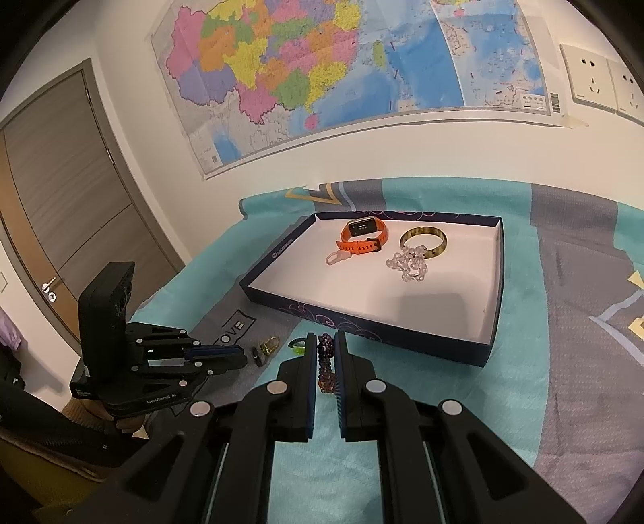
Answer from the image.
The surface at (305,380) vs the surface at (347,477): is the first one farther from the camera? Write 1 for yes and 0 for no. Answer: 0
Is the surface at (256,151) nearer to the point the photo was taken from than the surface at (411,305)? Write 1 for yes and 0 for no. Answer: 0
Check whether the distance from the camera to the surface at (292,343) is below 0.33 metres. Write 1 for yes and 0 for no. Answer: 1
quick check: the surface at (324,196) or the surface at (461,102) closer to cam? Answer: surface at (461,102)
